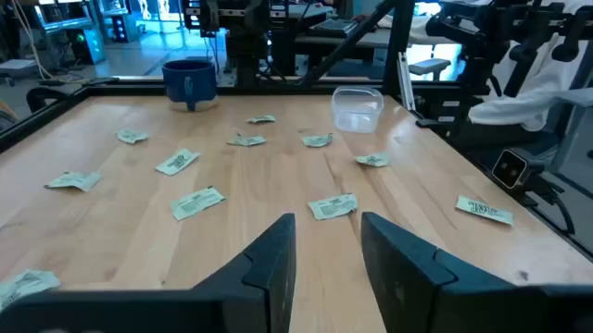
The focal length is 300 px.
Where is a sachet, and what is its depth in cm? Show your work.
Location: (331, 207)
Endpoints: (312, 212), (357, 201)
Span in the image = √((357 − 312)² + (212 − 201)²) = 46 px
Physical span ≈ 5.9 cm
Distance = focal length × physical span / span in the image = 300 × 5.9 / 46 = 38.5 cm
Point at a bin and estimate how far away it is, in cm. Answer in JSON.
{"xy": [357, 109], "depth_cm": 60.9}
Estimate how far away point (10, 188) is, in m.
0.377
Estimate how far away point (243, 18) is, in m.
0.523
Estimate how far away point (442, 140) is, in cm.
54.3
